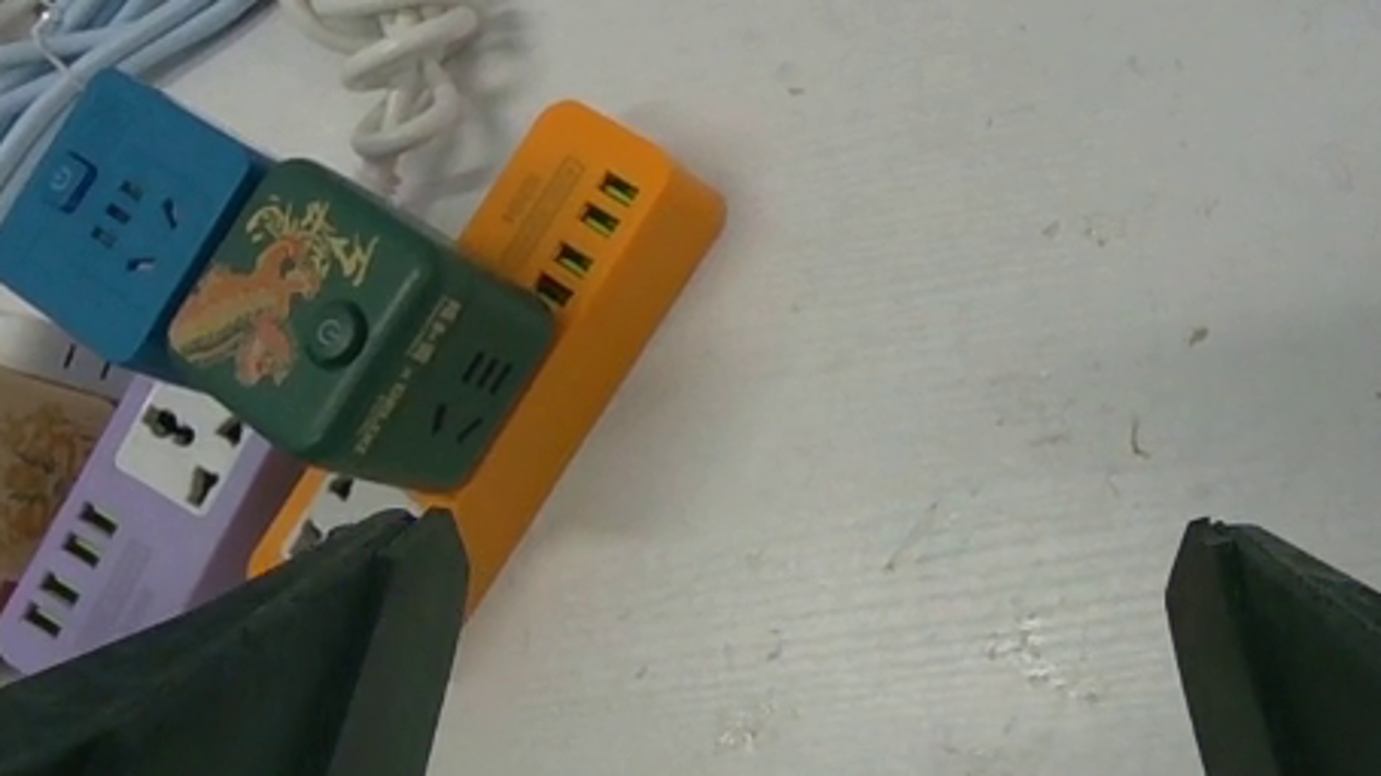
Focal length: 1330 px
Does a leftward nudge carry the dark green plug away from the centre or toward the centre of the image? away from the centre
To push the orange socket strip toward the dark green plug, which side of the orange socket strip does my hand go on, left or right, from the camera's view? right
